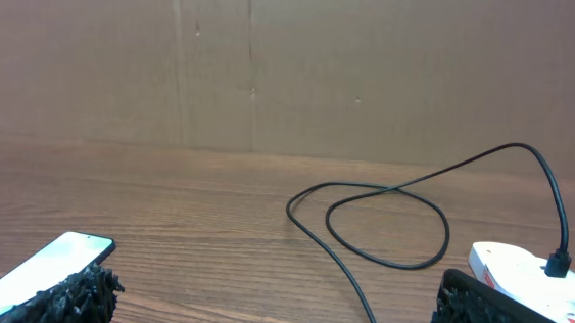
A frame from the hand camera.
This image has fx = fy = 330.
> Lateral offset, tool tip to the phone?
9.1 inches to the left.
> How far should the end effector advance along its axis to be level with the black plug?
5.5 inches.
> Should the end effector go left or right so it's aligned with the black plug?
Right.
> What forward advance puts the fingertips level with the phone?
9.0 inches.
